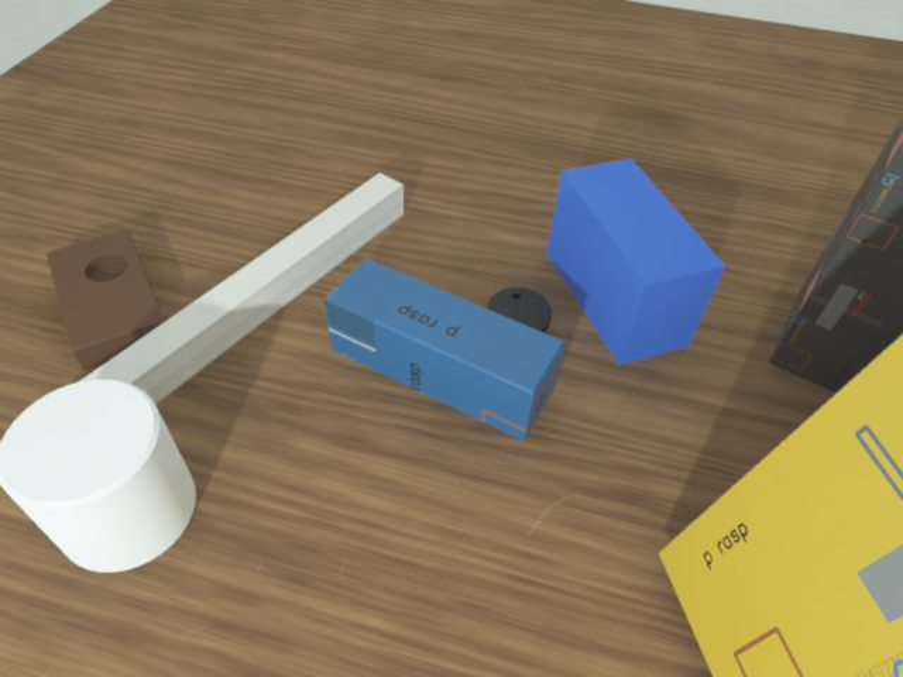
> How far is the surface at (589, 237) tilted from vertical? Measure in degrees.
around 0°
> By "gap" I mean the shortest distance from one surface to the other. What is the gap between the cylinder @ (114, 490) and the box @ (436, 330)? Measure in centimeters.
around 7.2 cm
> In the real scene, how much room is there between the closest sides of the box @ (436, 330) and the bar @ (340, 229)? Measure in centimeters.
around 3.0 cm
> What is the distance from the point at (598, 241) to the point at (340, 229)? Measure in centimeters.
around 11.2 cm
